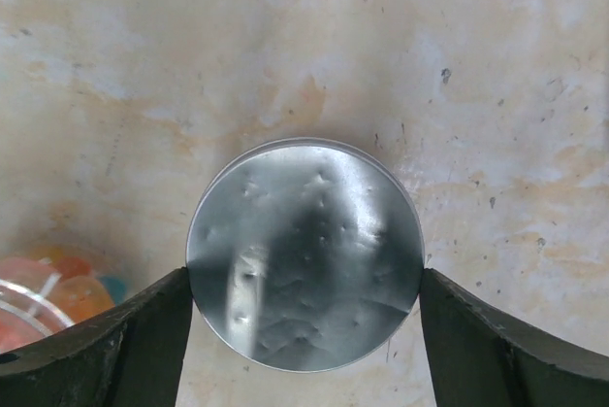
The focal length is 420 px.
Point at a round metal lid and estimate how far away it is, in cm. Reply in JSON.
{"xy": [305, 251], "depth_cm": 13.8}
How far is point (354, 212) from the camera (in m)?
0.137
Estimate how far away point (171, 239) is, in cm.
18.0
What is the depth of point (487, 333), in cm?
8.9
